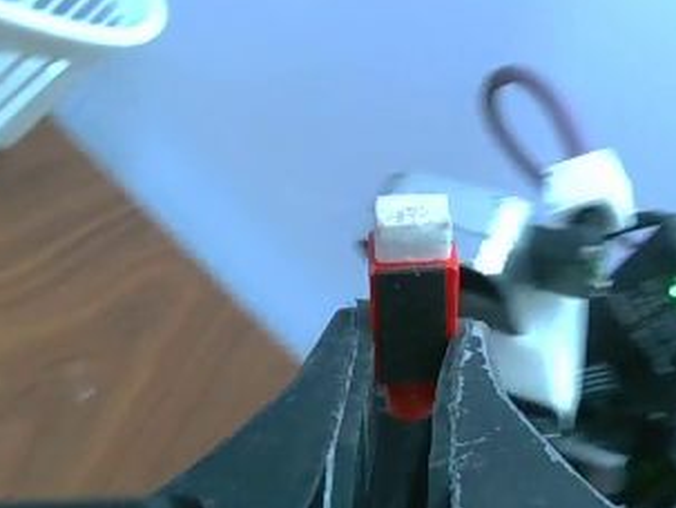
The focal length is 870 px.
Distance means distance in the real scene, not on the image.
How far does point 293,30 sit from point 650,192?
0.35m

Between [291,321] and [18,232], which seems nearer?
[18,232]

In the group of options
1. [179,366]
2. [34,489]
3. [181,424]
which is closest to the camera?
[34,489]

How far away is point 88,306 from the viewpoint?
64.3cm

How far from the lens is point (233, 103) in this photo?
2.680 feet

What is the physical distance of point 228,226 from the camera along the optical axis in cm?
85.2

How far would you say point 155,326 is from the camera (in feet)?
2.24

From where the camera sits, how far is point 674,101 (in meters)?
0.71

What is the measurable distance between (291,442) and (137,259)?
65.4cm

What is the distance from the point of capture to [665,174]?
73.0 cm

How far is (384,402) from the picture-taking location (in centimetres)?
14.1

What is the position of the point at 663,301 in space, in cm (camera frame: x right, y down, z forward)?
(10.8, 1.6, 27.9)

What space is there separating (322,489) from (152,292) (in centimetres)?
64.3

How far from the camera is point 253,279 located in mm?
860

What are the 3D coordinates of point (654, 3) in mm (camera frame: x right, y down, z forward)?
(266, -211, 693)

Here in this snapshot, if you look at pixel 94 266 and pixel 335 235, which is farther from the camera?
pixel 335 235

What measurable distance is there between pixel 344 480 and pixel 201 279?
27.18 inches

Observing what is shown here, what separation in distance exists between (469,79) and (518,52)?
0.161 feet

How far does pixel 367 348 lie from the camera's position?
128mm

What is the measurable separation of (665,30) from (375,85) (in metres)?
0.26

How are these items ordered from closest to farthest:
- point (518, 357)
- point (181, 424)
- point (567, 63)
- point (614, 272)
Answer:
point (518, 357)
point (614, 272)
point (181, 424)
point (567, 63)

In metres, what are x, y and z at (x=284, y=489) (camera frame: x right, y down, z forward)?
(-0.005, 0.021, 0.081)

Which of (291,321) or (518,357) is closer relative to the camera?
(518,357)
